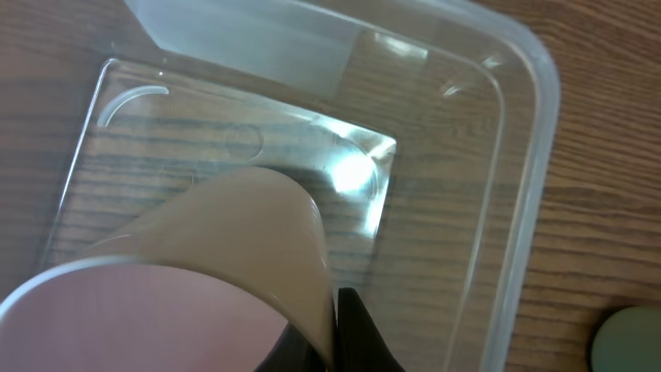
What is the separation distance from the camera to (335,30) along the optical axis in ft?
0.333

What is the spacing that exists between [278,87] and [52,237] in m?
0.138

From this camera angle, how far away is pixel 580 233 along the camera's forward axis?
18.8 centimetres

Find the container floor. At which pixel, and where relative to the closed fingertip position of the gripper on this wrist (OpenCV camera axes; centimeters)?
(254, 135), offset (-3.8, -6.0, 8.1)

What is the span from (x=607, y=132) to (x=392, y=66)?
131 mm

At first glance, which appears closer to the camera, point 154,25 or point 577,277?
point 154,25

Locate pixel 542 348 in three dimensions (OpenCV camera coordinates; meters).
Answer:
(0.119, 0.091, 0.184)

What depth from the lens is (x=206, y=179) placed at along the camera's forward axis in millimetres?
173

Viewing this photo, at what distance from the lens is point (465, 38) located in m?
0.088

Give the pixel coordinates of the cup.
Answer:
(207, 248)

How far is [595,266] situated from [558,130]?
8.0 centimetres

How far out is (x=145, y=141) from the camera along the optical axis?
0.563 ft

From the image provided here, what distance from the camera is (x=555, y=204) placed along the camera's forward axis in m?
0.187

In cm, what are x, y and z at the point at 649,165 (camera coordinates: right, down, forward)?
(18.6, -1.1, 19.3)

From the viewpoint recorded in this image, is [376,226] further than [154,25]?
Yes

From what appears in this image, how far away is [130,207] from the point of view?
170 millimetres

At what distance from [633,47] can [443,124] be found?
0.125m

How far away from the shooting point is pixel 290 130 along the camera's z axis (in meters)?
0.178
